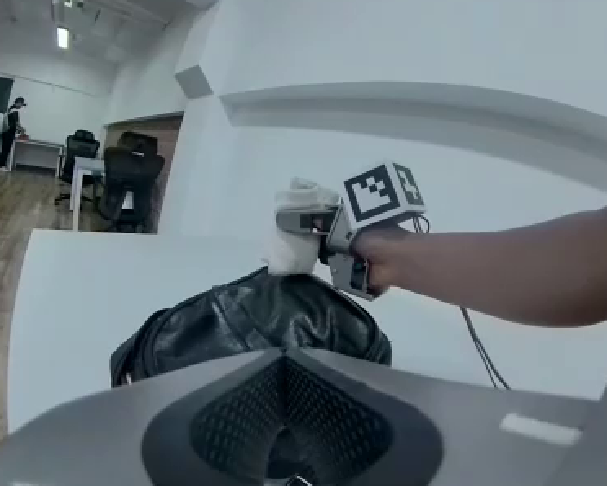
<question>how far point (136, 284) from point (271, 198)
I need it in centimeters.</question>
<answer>Roughly 90.8 cm in a straight line.</answer>
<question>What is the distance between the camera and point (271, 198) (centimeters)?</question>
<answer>Looks like 127.1 cm.</answer>
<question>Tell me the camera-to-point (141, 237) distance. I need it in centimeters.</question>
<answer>Around 68.1 cm.</answer>
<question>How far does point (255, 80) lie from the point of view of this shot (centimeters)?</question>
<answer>The camera is 113.3 cm from point (255, 80).</answer>
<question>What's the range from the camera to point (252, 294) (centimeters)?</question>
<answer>39.4 cm or so.</answer>
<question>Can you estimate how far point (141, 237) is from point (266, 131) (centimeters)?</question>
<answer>Best guess: 92.4 cm.</answer>
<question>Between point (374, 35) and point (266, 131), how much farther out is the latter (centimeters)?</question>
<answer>54.6 cm farther.</answer>
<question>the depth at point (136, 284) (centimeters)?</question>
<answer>It's about 44.2 cm away.</answer>
